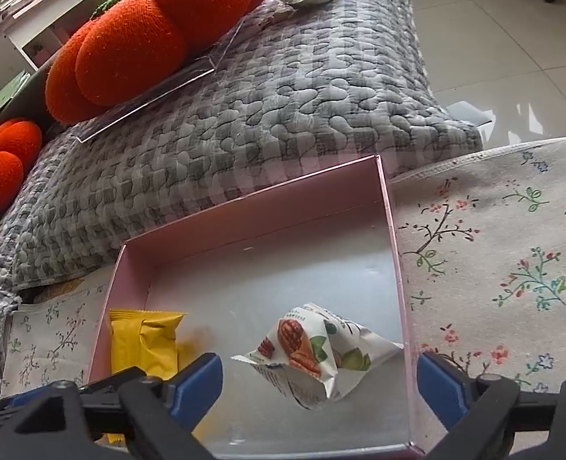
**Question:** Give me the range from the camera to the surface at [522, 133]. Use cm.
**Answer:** Roughly 68.4 cm.

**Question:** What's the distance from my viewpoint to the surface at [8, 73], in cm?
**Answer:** Roughly 106.5 cm.

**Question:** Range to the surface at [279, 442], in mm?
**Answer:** Roughly 218 mm.

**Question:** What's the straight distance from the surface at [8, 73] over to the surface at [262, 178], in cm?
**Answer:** Roughly 131.7 cm.

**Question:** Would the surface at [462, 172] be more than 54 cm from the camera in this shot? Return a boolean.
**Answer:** False

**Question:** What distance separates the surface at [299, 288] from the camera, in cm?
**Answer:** Roughly 28.4 cm.

